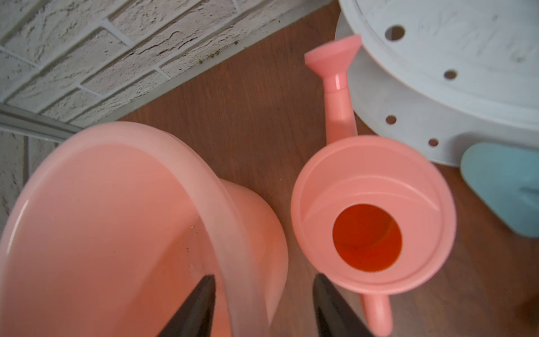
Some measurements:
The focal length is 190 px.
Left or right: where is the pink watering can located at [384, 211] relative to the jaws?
Right, that's it.
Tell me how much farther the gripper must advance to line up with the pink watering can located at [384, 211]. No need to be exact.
The pink watering can located at [384, 211] is 4 cm ahead.
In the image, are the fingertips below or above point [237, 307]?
In the image, the fingertips are above point [237, 307].
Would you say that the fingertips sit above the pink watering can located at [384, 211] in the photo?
No.
